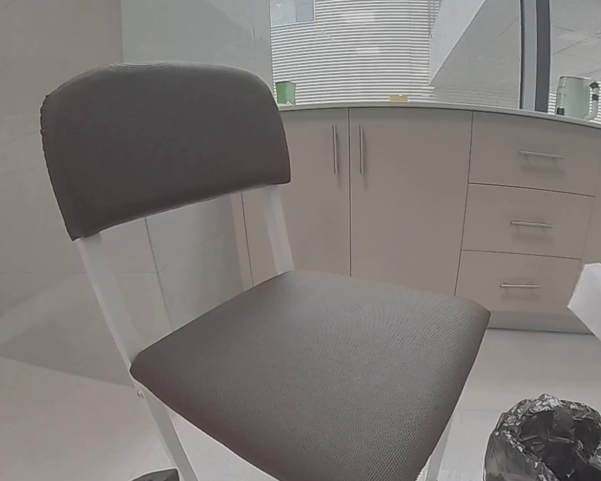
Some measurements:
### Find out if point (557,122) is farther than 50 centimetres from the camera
yes

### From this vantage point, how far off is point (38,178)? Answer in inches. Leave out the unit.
31.4

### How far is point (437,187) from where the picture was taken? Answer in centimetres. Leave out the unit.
102.2

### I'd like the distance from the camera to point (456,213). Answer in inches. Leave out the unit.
40.5

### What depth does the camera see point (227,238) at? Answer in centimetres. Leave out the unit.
117.3

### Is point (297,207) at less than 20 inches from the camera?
no

